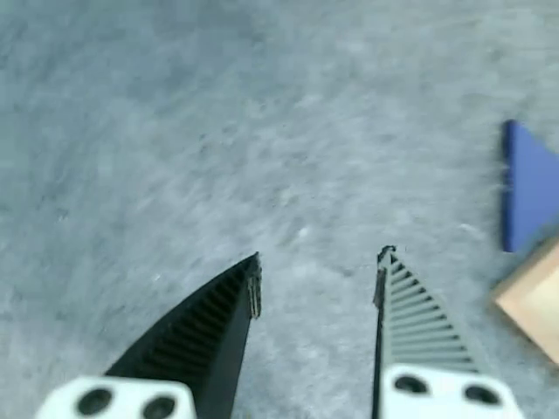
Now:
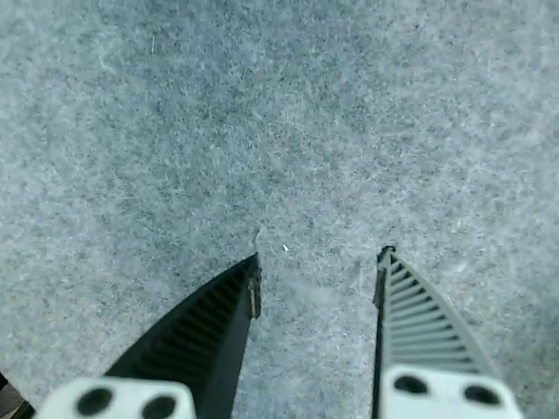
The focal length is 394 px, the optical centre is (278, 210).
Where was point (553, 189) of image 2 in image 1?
[350, 134]
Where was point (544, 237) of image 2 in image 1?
[366, 176]
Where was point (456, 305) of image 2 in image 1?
[324, 263]
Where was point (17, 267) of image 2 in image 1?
out of view
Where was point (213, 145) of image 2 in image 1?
[60, 217]
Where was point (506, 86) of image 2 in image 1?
[263, 72]
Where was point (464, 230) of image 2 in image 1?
[295, 199]
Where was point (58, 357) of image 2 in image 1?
out of view
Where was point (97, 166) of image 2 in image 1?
out of view
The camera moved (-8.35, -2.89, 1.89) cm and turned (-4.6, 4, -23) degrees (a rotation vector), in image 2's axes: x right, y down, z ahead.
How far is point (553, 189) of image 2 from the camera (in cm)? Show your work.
Match in image 1: (350, 134)
Lens distortion: small
Without the rotation = (350, 134) rotated by (4.6, -4, 23) degrees = (354, 132)
Parallax in x = 354 - 553 = -199 px
Pixels from centre = 354 - 278 = 76 px
Depth = (focal length · move right - pixels from centre · move ahead) / parallax = (394 · (-8.35) - 76 · 1.89) / (-199) = (-3289.9 - 143.64) / (-199) = -3433.54 / (-199) = 17.3 cm
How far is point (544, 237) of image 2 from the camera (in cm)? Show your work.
Match in image 1: (366, 176)
Lens distortion: small
Without the rotation = (366, 176) rotated by (4.6, -4, 23) degrees = (351, 177)
Parallax in x = 351 - 544 = -193 px
Pixels from centre = 351 - 278 = 73 px
Depth = (focal length · move right - pixels from centre · move ahead) / parallax = (394 · (-8.35) - 73 · 1.89) / (-193) = (-3289.9 - 137.97) / (-193) = -3427.87 / (-193) = 17.8 cm
